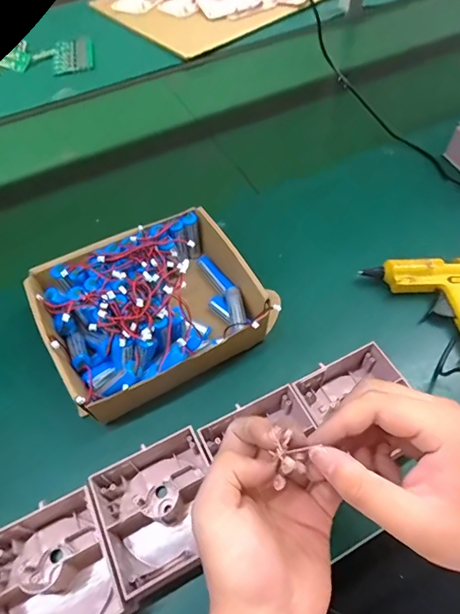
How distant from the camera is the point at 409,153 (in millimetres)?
645

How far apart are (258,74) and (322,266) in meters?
0.511

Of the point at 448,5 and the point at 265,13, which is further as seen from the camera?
the point at 448,5

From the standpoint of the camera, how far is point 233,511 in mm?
253

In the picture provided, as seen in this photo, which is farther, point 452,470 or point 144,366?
point 144,366

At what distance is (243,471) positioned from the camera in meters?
0.271

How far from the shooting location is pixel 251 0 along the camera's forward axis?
3.006 ft

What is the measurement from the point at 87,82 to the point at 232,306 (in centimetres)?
62.2

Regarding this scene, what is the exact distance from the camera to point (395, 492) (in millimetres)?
247

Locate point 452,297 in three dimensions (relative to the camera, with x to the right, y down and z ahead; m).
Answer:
(0.261, -0.011, 0.491)

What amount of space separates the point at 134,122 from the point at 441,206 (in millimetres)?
595

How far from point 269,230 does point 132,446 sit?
32.9 cm

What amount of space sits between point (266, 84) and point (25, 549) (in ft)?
2.851

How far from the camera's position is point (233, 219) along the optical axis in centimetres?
58.3

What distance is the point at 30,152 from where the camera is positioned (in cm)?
87.0

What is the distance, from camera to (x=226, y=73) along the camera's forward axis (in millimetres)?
847

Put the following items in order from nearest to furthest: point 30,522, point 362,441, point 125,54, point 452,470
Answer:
1. point 452,470
2. point 362,441
3. point 30,522
4. point 125,54

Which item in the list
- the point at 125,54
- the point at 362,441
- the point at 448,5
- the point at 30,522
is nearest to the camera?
the point at 362,441

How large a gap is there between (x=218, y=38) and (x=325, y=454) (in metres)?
0.902

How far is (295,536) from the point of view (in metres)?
0.286

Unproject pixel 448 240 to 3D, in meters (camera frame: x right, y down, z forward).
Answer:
(0.310, -0.094, 0.590)

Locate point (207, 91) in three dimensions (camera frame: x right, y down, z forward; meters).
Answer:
(-0.047, -0.445, 0.864)
